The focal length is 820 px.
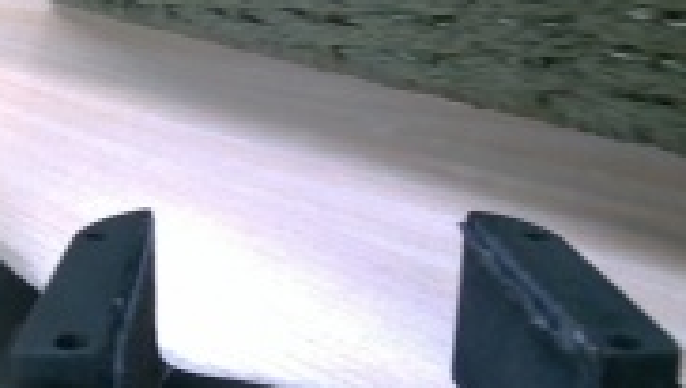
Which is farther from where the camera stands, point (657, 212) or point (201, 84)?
point (201, 84)

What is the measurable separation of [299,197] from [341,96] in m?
0.031

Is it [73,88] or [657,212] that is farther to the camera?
[73,88]

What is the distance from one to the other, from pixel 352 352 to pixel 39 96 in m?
0.133

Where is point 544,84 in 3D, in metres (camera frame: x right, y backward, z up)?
(0.041, -0.177, 0.022)

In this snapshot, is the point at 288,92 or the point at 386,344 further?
the point at 288,92

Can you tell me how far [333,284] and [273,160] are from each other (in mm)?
39

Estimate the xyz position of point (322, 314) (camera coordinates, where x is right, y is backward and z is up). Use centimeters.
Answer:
(-0.5, -17.5, -2.6)

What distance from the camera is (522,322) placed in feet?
0.286

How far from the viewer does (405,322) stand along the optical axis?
17.0 centimetres

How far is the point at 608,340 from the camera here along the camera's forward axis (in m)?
0.076

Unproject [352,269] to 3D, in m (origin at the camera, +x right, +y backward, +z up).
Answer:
(0.002, -0.179, -0.016)

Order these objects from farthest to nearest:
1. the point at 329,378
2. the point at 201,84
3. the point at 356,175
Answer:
the point at 201,84, the point at 356,175, the point at 329,378

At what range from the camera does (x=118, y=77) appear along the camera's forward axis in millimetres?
234

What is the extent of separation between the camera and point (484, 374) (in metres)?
0.097

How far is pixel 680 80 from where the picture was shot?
0.159 m

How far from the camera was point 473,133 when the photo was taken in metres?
0.191

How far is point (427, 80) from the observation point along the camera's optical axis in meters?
0.196

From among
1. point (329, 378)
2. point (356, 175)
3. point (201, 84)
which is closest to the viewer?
point (329, 378)

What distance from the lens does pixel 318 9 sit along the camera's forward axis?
19.4 centimetres

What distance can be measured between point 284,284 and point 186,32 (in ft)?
0.296

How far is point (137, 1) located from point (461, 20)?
4.09 inches
